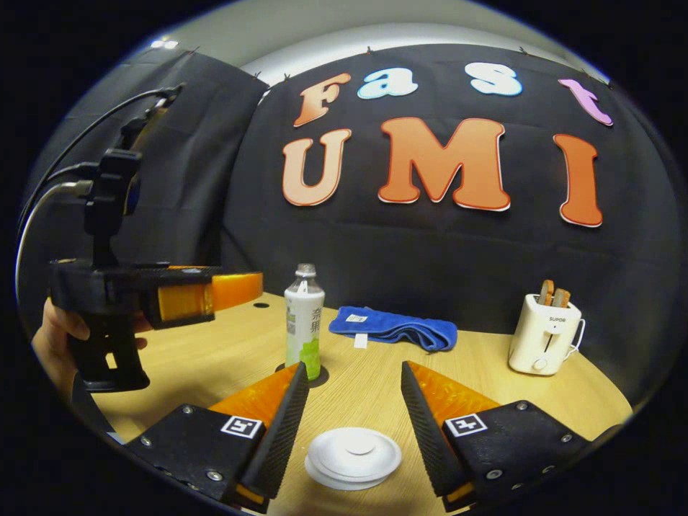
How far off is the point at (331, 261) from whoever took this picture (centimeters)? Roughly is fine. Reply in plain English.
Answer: The camera sees the point at (331, 261) at a depth of 70 centimeters.
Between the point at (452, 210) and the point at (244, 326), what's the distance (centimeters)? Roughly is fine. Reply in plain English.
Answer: Measured point to point, the point at (452, 210) and the point at (244, 326) are 62 centimeters apart.
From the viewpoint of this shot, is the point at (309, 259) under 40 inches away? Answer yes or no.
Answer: yes
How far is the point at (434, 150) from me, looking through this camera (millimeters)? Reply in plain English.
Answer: The distance from the camera to the point at (434, 150) is 504 millimeters.
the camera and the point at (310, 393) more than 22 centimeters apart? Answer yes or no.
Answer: yes
